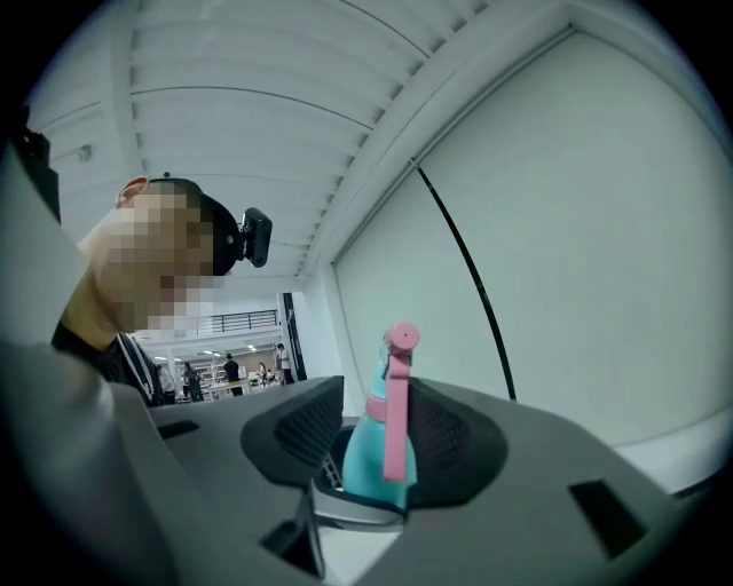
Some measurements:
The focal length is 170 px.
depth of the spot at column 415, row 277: 131.0 centimetres.
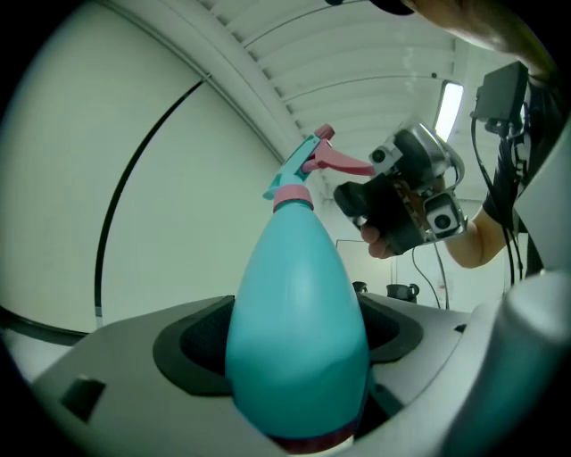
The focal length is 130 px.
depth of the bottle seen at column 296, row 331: 5.5 centimetres.
